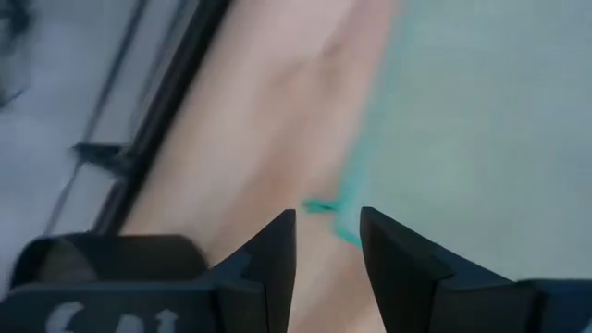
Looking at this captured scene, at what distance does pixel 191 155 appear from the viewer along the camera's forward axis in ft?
0.882

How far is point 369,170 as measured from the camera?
0.663 ft

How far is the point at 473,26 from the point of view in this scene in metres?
0.175

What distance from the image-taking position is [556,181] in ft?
0.523

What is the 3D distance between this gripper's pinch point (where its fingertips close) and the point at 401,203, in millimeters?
101

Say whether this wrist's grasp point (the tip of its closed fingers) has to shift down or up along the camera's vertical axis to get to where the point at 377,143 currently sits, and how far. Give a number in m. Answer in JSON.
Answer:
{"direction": "up", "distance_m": 0.036}

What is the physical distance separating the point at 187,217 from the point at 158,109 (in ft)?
0.329

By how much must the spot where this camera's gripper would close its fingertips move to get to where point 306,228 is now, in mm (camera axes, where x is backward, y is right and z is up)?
(-113, -4, -25)

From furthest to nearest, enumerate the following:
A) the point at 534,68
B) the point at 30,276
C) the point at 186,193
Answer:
the point at 186,193
the point at 30,276
the point at 534,68

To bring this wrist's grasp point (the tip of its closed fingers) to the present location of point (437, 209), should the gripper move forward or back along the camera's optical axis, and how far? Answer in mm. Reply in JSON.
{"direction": "forward", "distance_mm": 75}

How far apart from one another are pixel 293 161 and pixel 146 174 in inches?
6.19

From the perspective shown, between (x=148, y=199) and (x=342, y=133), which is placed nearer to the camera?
(x=342, y=133)

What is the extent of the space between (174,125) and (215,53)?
0.252 ft

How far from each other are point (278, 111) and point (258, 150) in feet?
0.114

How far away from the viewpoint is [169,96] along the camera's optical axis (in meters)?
0.262

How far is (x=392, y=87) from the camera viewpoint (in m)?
0.195

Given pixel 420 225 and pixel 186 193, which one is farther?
pixel 186 193

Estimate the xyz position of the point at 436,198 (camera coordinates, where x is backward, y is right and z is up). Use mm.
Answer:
(-185, 85, -18)

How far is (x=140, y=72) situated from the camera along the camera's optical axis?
320 mm

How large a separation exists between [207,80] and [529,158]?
0.239 metres

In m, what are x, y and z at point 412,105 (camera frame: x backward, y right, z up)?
(-0.190, 0.072, 0.041)

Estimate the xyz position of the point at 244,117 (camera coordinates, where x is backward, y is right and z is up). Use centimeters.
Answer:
(-24.4, -4.4, 4.2)

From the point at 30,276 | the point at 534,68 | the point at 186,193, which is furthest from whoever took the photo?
the point at 186,193

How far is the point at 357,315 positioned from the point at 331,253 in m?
0.045

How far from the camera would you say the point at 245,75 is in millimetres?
243

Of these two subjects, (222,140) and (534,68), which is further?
(222,140)

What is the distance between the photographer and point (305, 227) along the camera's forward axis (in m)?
0.223
